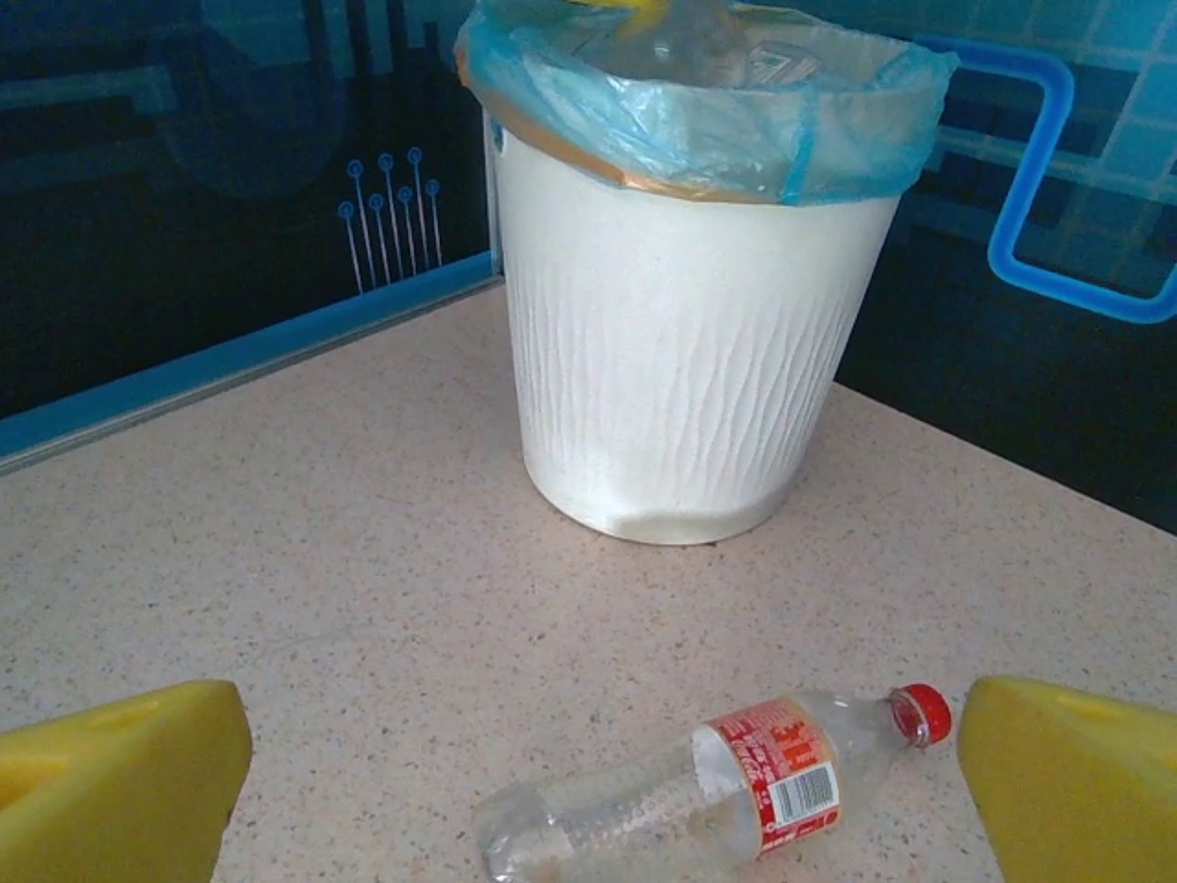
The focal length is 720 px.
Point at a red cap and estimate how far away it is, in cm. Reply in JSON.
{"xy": [929, 712], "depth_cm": 36.6}
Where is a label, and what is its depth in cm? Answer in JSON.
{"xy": [778, 744], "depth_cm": 32.8}
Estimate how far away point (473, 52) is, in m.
0.368
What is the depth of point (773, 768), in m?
0.320
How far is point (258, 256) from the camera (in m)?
0.713
